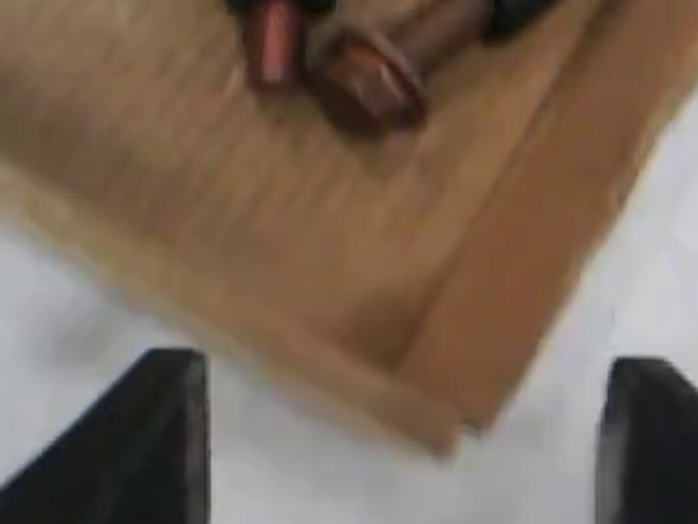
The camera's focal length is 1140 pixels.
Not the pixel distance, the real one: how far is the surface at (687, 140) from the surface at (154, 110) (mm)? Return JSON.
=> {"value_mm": 98}
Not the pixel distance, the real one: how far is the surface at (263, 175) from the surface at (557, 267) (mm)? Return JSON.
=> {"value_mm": 51}
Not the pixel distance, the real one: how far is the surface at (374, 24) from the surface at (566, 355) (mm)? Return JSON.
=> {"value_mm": 65}
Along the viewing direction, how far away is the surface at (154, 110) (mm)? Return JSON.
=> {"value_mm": 176}
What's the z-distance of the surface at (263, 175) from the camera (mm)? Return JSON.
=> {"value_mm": 180}
